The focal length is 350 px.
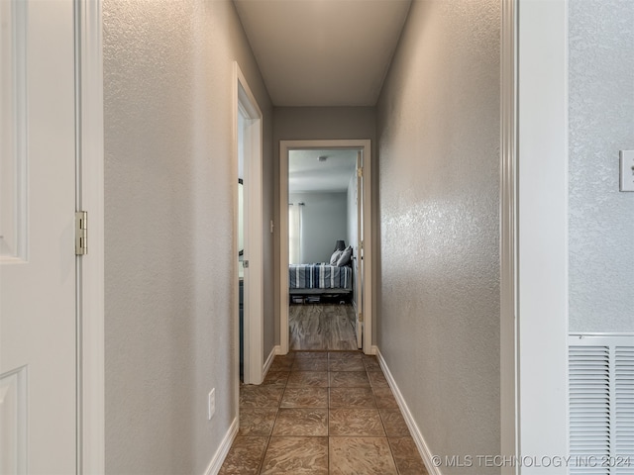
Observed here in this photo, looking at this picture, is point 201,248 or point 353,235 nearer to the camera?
point 201,248

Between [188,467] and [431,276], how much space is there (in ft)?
4.21

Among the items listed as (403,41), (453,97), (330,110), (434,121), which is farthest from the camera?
(330,110)

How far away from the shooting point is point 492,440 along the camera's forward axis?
1045 mm

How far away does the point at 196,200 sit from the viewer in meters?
1.46

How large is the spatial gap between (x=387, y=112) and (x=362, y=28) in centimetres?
72

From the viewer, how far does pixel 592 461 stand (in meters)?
0.91

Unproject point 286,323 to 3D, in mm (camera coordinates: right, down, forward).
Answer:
(-298, 844, 3467)

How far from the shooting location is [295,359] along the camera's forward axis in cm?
326

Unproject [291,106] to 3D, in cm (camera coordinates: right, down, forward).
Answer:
(-25, -129, 346)

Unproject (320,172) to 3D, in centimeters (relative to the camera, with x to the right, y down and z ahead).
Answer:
(6, -121, 657)

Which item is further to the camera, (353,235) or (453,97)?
(353,235)

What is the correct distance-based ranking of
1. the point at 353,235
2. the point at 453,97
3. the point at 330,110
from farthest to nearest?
the point at 353,235
the point at 330,110
the point at 453,97

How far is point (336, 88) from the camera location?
307cm

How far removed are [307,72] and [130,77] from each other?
2076mm

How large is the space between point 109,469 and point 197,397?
586 millimetres

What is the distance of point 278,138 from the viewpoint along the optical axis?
3.45 meters

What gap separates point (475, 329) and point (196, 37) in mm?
1554

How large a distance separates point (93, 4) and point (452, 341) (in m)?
1.52

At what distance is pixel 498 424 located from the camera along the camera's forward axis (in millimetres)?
1005

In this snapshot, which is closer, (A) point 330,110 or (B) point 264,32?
(B) point 264,32

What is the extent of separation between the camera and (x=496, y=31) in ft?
3.28

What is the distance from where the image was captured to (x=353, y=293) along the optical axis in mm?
6305
